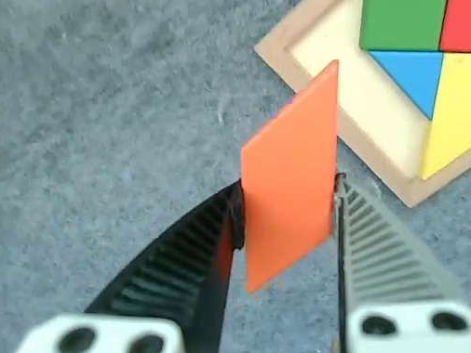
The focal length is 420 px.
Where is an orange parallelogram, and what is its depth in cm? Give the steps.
Position in the image: (291, 175)
Edge pixels: (240, 175), (335, 177)
Span in the image = √((335 − 240)² + (177 − 175)²) = 95 px
Physical span ≈ 2.9 cm
Depth = focal length × physical span ÷ span in the image = 420 × 2.9 ÷ 95 = 12.8 cm
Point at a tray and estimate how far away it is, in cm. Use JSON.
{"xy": [282, 58], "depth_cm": 19.7}
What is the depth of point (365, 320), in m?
0.075
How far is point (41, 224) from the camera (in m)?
0.249
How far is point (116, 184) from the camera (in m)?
0.235
